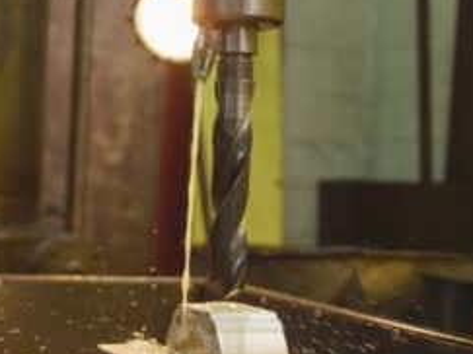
how wide would u say the drill bit seen at (232, 172) is
a) 0.03 m
b) 0.05 m

a) 0.03 m

So how far away from us is the metal rod seen at (80, 88) in this picture?
a) 8.54 m
b) 1.95 m
c) 4.08 m

b) 1.95 m

